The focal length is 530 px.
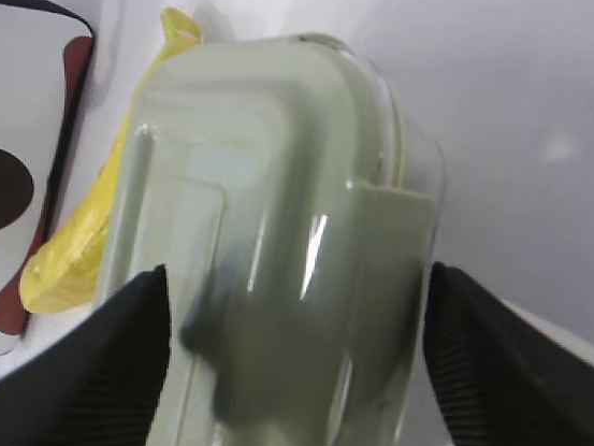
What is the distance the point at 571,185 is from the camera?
125 millimetres

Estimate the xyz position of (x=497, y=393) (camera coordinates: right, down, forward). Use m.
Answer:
(0.031, 0.026, 0.083)

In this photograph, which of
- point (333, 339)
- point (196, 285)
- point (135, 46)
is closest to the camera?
point (333, 339)

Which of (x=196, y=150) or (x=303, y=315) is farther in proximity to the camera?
(x=196, y=150)

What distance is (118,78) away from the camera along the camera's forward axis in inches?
12.34

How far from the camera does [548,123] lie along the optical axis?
5.10 inches

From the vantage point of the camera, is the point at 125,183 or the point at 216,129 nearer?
the point at 216,129

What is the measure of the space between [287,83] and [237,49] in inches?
1.09

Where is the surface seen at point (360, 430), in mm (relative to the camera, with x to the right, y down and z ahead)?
(12, 40, 106)

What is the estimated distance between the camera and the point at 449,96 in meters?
0.15

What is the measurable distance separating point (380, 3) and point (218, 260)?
0.351ft

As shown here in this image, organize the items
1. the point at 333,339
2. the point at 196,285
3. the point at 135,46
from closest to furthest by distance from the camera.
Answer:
the point at 333,339, the point at 196,285, the point at 135,46

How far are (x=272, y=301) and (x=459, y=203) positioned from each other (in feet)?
0.22

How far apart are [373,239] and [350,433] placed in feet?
0.12

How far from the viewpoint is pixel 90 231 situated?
0.23 meters

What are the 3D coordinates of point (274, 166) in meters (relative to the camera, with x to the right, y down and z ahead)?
(-0.005, -0.012, 0.109)

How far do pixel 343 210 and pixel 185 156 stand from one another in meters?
0.05

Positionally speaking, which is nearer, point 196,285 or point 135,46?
point 196,285

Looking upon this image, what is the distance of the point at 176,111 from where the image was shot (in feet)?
0.46

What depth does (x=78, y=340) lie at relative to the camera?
8.8 cm

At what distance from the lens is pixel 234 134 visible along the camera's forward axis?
0.392 ft

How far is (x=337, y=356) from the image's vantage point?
0.10 metres

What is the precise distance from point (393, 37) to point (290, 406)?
0.12 metres
